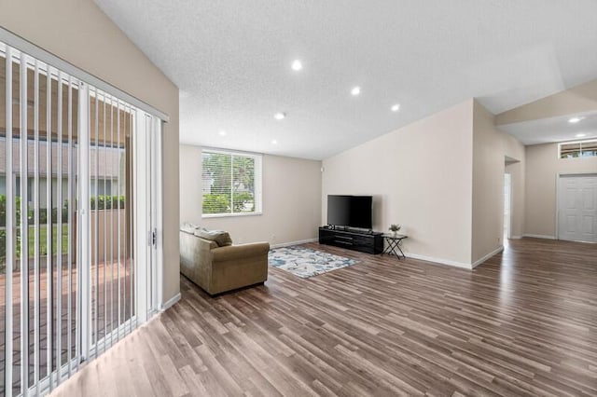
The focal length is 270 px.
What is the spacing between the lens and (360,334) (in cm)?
261

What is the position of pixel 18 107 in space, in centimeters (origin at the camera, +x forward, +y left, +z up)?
(158, 167, 54)

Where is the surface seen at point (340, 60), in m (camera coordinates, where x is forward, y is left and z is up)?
(3.29, -0.51, 1.71)

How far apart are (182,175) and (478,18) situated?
5.22 m

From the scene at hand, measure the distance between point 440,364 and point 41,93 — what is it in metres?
3.55

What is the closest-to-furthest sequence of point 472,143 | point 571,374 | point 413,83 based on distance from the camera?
point 571,374 → point 413,83 → point 472,143

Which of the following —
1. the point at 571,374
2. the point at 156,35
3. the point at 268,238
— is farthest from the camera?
the point at 268,238

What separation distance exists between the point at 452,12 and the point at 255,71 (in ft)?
7.24

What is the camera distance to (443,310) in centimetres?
315

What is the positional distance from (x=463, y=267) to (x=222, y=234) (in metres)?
4.38

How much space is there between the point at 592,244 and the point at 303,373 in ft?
30.9

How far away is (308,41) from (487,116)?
14.9 ft

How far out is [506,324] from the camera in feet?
9.20

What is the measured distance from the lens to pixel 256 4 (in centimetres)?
232

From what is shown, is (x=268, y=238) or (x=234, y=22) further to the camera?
(x=268, y=238)

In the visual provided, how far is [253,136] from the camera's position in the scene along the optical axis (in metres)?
5.49

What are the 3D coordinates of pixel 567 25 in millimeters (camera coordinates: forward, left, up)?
(3025, -3068, 1972)

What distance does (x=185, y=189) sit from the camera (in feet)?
18.0

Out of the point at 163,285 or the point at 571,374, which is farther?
the point at 163,285

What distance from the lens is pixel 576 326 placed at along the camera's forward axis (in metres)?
2.78

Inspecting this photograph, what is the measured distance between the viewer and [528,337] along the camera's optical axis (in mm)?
2541

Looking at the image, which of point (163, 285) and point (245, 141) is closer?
point (163, 285)

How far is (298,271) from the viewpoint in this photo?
186 inches
